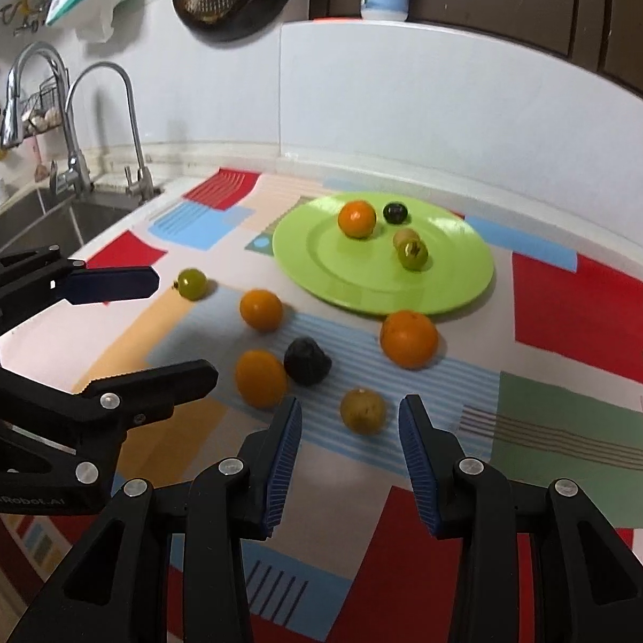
(1) Seen from behind a backlit sign showing this photo, does the dark fruit at x=307, y=359 appear to the left or right of the green fruit at x=193, y=284?
A. right B. left
Solution: B.
(2) Loading items starting from the right side of the image, is the dark fruit at x=307, y=359 loaded before or after the green fruit at x=193, y=284?
A. after B. before
Solution: B.
